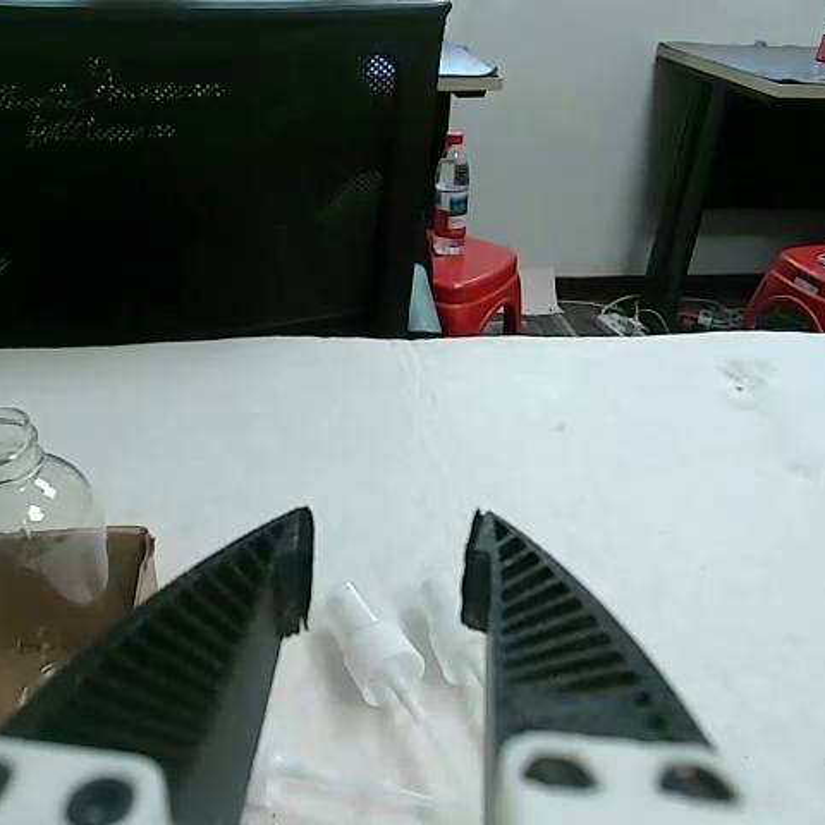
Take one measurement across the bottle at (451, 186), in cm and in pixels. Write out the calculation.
Real size ≈ 21.3 cm
Opposite edges: (449, 255), (454, 131)
Size in the image = √((454 − 449)² + (255 − 131)²) = 124 px
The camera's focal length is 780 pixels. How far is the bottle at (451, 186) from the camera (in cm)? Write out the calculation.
Distance from the camera = focal length × real size / size in the image = 780 × 21.3 / 124 = 134.0 cm
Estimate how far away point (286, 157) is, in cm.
53.4
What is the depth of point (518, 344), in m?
0.465
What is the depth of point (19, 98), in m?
0.502
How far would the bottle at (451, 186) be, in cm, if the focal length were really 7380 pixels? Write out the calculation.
Distance from the camera = focal length × real size / size in the image = 7380 × 21.3 / 124 = 1267.7 cm
